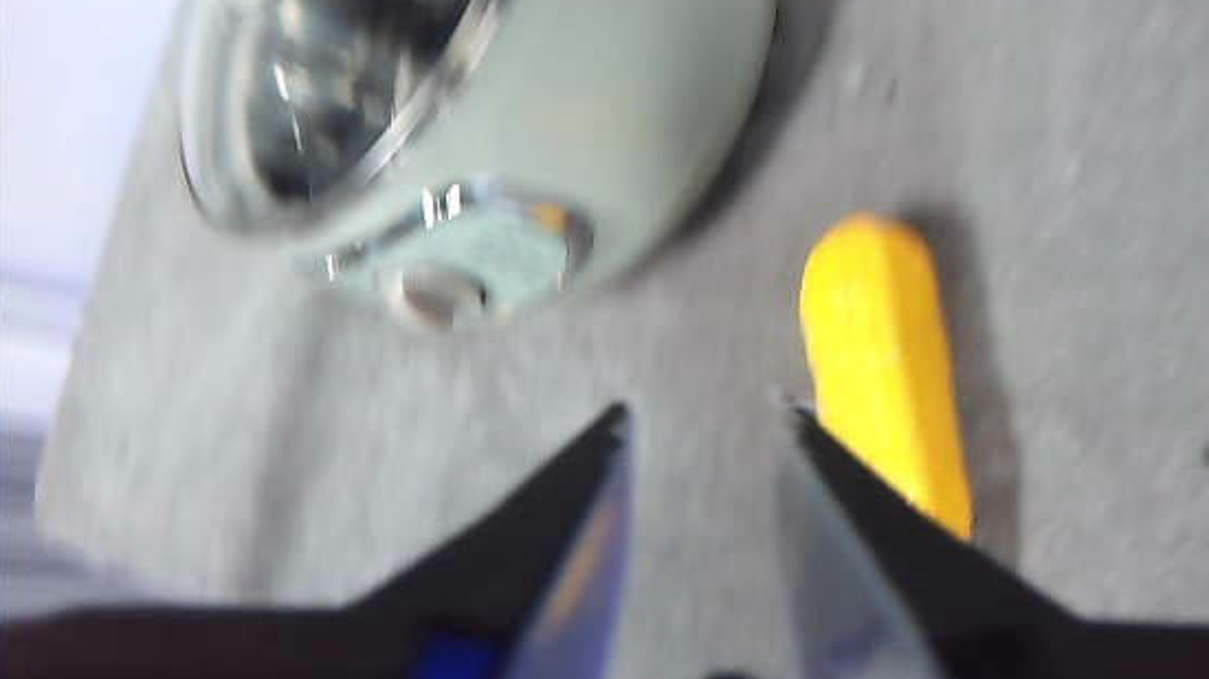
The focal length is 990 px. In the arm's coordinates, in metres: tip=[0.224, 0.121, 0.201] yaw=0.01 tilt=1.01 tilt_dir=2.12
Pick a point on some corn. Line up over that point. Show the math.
Corn: at (884, 361)
Going straight down, the gripper lands at: (1163, 571)
Error right in the picture ≈ -0.057 m
Error up in the picture ≈ 0.061 m
Picture right, in the arm's axes = (cos(yaw), sin(yaw)) = (cos(0.01), sin(0.01)) = (1.000, 0.010)
Picture up, in the arm's axes = (-sin(yaw), cos(yaw)) = (-0.010, 1.000)
Move = error right × picture right + error up × picture up = -0.057 × (1.000, 0.010) + 0.061 × (-0.010, 1.000) = (-0.058, 0.060) m
Target = tip + move = (0.224, 0.121) + (-0.058, 0.060) = (0.166, 0.181) m
Length of the move = √((-0.058)² + 0.060²) = 0.083 m
Lined up already (within 0.02 m)? 0.083 ≥ 0.02, so no
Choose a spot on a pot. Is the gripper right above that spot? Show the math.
Pot: at (500, 18)
Going straight down, the gripper lands at: (1163, 571)
Error right in the picture ≈ -0.125 m
Error up in the picture ≈ 0.157 m
Picture right, in the arm's axes = (cos(yaw), sin(yaw)) = (cos(0.01), sin(0.01)) = (1.000, 0.010)
Picture up, in the arm's axes = (-sin(yaw), cos(yaw)) = (-0.010, 1.000)
Move = error right × picture right + error up × picture up = -0.125 × (1.000, 0.010) + 0.157 × (-0.010, 1.000) = (-0.127, 0.156) m
Target = tip + move = (0.224, 0.121) + (-0.127, 0.156) = (0.097, 0.277) m
Length of the move = √((-0.127)² + 0.156²) = 0.201 m
Lined up (within 0.02 m)? 0.201 ≥ 0.02, so no
